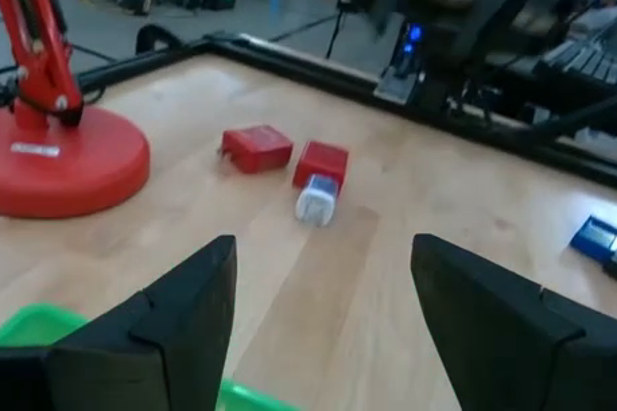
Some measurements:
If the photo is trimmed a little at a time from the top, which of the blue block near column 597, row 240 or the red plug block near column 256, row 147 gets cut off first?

the red plug block

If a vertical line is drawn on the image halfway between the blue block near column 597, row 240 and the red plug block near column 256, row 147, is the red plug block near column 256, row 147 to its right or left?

left

